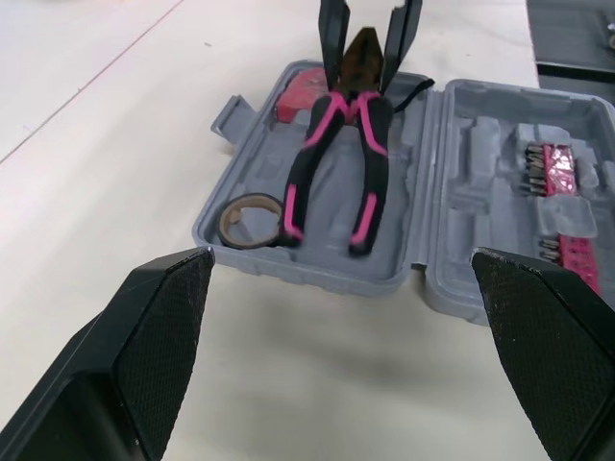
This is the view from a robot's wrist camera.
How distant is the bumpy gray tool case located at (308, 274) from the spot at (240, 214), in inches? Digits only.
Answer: 2.5
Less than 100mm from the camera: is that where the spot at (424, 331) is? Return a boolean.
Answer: False
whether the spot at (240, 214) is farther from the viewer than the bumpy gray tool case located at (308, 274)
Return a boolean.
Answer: True
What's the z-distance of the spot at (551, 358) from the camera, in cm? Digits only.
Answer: 7.0
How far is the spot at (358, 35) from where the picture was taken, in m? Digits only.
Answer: 0.249
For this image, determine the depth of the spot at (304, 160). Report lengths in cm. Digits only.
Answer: 21.6
